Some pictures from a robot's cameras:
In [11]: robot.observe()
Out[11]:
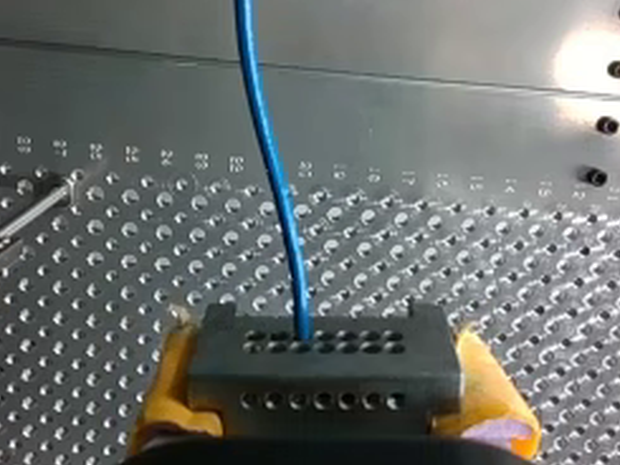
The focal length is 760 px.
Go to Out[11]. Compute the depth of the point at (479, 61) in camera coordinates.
around 16.6 inches

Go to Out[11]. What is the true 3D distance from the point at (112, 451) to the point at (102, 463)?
around 0.4 inches

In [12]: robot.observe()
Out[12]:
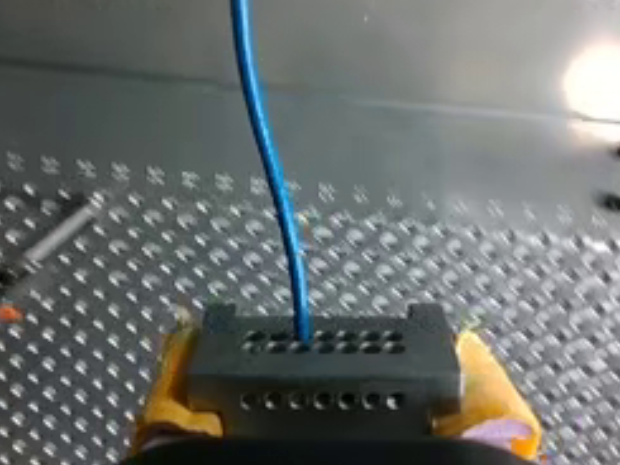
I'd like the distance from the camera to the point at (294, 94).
around 16.9 inches

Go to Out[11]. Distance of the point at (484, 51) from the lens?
around 16.6 inches

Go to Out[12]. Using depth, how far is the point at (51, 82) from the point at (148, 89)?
around 2.1 inches

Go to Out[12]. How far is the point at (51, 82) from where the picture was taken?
around 16.8 inches

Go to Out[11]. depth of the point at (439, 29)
around 16.4 inches

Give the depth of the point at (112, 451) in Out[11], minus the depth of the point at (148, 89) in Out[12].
2.6 inches

